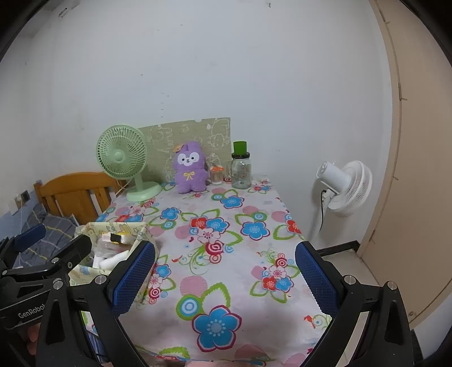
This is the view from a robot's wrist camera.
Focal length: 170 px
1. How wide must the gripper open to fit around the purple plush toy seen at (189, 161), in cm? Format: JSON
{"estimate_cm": 12.3}
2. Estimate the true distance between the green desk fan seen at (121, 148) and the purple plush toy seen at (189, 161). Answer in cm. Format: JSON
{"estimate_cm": 27.7}
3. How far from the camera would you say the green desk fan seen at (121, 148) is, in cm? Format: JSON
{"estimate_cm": 52.6}
